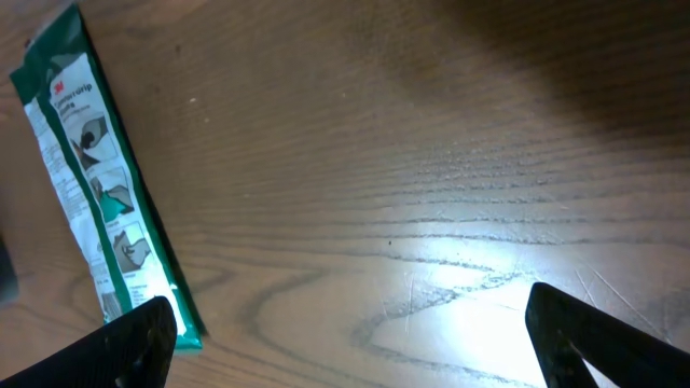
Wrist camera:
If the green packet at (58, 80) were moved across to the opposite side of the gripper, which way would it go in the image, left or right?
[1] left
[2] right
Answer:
2
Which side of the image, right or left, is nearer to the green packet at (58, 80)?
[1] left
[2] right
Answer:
1
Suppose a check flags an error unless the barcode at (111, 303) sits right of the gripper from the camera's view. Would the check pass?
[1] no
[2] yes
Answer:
1
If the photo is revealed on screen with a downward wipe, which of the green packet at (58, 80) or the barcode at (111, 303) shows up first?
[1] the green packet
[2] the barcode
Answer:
1
